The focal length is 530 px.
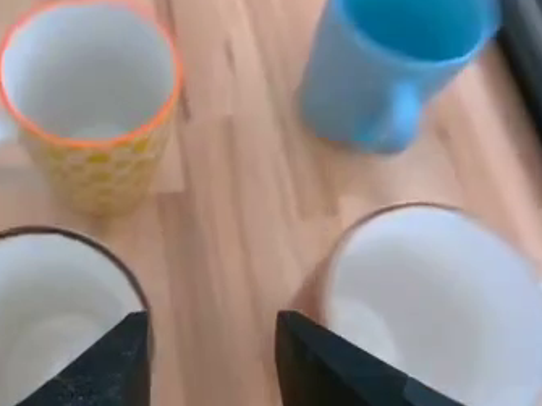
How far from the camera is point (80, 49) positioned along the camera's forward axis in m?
0.264

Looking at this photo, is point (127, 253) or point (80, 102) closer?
point (80, 102)

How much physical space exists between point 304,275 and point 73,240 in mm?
175

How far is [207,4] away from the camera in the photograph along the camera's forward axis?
1.333 feet

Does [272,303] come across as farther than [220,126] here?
No

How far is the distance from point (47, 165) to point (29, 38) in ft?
0.204

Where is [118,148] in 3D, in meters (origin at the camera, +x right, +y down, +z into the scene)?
(-0.068, -0.025, 0.230)

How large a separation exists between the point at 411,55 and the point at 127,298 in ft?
0.830

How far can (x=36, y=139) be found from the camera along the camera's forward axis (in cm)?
22.4

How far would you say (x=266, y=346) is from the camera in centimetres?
31.1

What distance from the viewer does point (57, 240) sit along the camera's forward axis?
191 millimetres

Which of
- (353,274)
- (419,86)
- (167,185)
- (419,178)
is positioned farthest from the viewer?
(419,178)

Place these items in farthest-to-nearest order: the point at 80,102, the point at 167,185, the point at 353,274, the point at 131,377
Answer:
1. the point at 167,185
2. the point at 80,102
3. the point at 353,274
4. the point at 131,377

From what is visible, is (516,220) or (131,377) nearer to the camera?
(131,377)

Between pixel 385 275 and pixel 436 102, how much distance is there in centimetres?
23.3

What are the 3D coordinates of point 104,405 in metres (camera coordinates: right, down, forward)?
(-0.021, 0.025, 0.062)

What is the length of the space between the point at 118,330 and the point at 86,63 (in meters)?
0.217

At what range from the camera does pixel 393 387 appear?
75 millimetres

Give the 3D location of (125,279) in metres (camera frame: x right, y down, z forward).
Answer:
(-0.056, 0.029, 0.195)

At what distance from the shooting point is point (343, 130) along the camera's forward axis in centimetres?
36.0

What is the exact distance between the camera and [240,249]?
33.2 cm

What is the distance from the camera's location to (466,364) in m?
0.210

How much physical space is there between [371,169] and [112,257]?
227 millimetres
